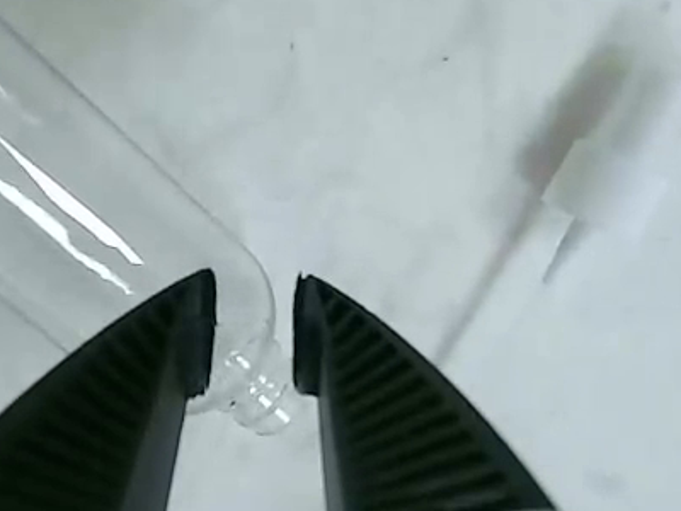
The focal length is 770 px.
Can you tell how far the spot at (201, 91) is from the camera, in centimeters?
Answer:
Roughly 17.7 centimeters from the viewpoint.
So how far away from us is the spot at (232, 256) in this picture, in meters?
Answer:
The depth is 0.191 meters.
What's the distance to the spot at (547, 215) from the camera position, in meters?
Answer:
0.204 meters, roughly.
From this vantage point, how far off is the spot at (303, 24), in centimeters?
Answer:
I'd say 17.6 centimeters.
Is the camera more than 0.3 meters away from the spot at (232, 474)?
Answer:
nope
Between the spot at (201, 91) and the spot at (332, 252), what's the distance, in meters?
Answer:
Roughly 0.053 meters in a straight line.
